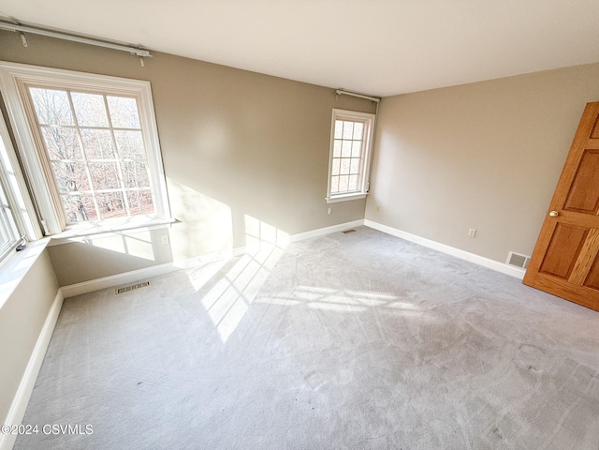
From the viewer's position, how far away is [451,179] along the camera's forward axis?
3264mm

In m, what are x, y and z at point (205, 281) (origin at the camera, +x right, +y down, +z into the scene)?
(-1.05, 0.63, 2.60)

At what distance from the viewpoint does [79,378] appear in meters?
1.50

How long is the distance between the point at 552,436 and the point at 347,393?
1.09 meters

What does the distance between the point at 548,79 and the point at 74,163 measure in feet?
15.4

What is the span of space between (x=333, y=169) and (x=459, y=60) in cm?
207

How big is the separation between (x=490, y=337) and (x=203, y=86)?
11.7ft

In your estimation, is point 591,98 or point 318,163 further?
point 318,163

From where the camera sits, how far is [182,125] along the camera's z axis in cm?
244

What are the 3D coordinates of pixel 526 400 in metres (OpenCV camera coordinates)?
(1.40, 1.08, 1.43)

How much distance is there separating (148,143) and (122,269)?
1349 millimetres

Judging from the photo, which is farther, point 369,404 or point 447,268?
point 447,268

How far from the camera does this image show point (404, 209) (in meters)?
3.89

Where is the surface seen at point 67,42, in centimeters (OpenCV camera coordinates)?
(-186, -146, 187)

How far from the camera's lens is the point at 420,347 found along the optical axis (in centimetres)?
180

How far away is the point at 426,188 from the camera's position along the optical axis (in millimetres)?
3561

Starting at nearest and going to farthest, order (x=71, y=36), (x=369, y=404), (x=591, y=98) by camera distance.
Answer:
1. (x=369, y=404)
2. (x=71, y=36)
3. (x=591, y=98)

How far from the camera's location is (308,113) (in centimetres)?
330

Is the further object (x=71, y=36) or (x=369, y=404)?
(x=71, y=36)

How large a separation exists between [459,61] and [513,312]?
244 centimetres

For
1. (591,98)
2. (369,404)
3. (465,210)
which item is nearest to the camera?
(369,404)

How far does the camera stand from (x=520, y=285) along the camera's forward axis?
268cm

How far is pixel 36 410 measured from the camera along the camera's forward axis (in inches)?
51.6
